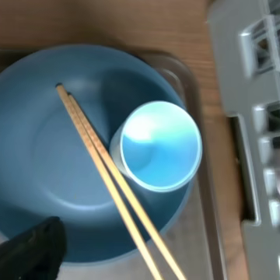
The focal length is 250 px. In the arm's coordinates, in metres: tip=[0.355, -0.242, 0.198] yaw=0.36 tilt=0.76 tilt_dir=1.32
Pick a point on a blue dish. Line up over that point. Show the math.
Blue dish: at (5, 171)
Spot straight below the gripper: (87, 194)
Gap right in the picture ≈ -0.073 m
Gap up in the picture ≈ 0.023 m
Picture right, in the arm's axes = (cos(yaw), sin(yaw)) = (cos(0.36), sin(0.36)) = (0.936, 0.352)
Picture up, in the arm's axes = (-sin(yaw), cos(yaw)) = (-0.352, 0.936)
Move = gap right × picture right + gap up × picture up = -0.073 × (0.936, 0.352) + 0.023 × (-0.352, 0.936) = (-0.076, -0.004) m
Target = tip + move = (0.355, -0.242) + (-0.076, -0.004) = (0.279, -0.246) m
Length of the move = √((-0.076)² + (-0.004)²) = 0.076 m
Already lined up (within 0.02 m)? 0.076 ≥ 0.02, so no
